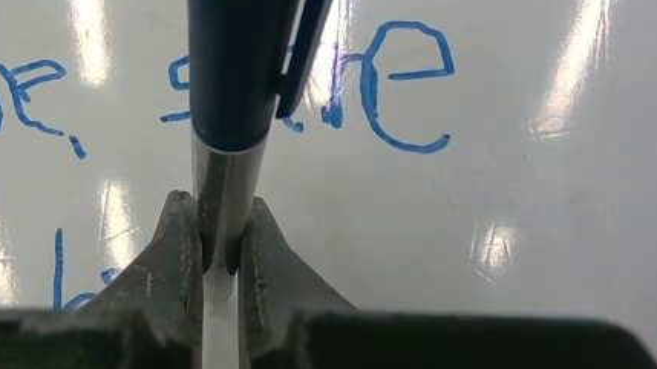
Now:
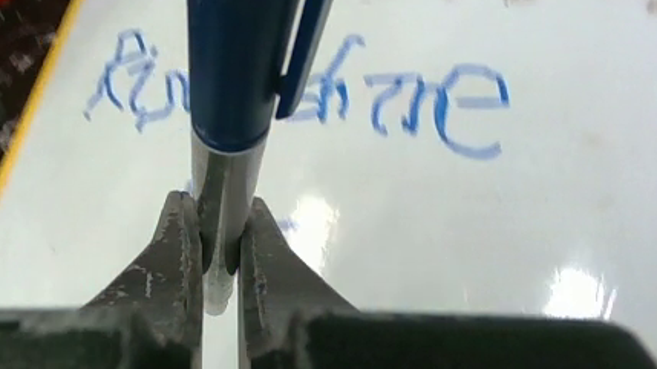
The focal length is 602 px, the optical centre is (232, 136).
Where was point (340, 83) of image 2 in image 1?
out of view
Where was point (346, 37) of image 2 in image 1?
out of view
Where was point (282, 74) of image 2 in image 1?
on the gripper
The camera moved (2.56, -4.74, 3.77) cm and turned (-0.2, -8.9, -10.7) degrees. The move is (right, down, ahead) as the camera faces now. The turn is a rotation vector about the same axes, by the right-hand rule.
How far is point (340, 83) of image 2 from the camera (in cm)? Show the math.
Match in image 1: out of view, so can't triangulate
Depth by eye ≈ 27.5 cm
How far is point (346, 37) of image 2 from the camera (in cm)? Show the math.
Match in image 1: out of view, so can't triangulate
Depth by eye ≈ 28.6 cm
